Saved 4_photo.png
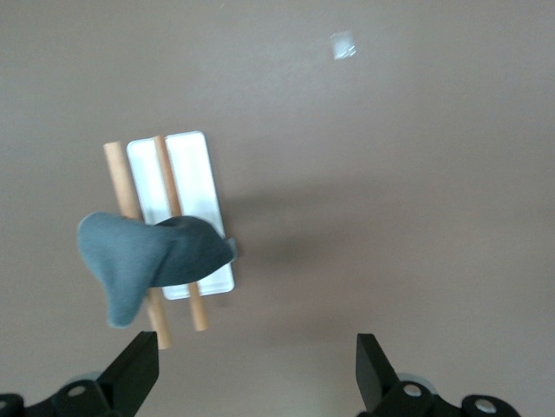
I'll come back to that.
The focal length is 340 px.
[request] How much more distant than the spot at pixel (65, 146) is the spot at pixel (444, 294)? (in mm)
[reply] 74
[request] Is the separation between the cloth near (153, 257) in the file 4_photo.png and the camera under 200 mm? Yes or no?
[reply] No
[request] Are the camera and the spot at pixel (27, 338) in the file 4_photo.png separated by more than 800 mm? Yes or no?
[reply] No
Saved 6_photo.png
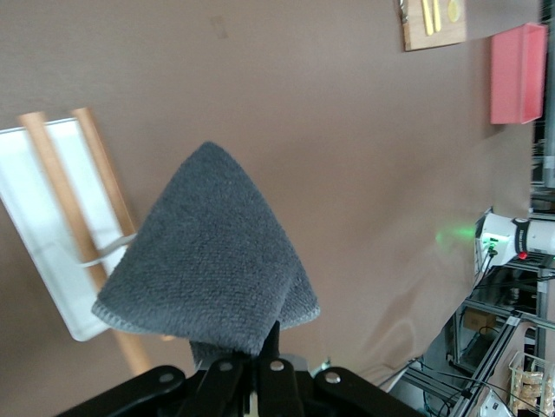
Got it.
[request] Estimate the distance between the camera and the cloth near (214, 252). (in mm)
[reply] 136
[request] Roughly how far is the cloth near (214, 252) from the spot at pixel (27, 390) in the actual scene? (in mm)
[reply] 381
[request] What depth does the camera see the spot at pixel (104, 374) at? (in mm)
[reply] 416
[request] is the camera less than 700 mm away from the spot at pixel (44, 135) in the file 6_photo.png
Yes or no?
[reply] Yes
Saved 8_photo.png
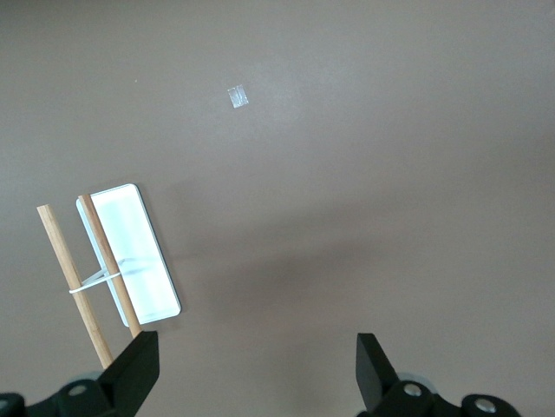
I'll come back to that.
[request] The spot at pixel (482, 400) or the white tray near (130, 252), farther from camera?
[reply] white tray near (130, 252)
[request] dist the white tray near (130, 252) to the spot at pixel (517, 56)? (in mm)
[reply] 690
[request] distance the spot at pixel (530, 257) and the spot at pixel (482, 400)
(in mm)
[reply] 591
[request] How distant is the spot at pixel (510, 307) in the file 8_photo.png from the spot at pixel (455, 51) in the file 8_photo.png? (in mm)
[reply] 438
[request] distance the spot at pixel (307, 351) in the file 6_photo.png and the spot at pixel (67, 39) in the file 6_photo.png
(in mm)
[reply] 630
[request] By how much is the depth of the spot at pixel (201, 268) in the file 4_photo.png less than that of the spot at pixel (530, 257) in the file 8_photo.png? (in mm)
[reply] 170
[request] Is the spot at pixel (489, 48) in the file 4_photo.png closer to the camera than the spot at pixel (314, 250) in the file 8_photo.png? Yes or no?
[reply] Yes
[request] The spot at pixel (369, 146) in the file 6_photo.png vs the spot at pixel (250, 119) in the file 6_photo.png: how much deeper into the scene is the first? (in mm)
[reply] 220
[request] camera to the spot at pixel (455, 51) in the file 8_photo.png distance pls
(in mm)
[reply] 502
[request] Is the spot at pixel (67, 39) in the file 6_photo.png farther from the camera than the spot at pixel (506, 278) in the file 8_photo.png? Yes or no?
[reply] No
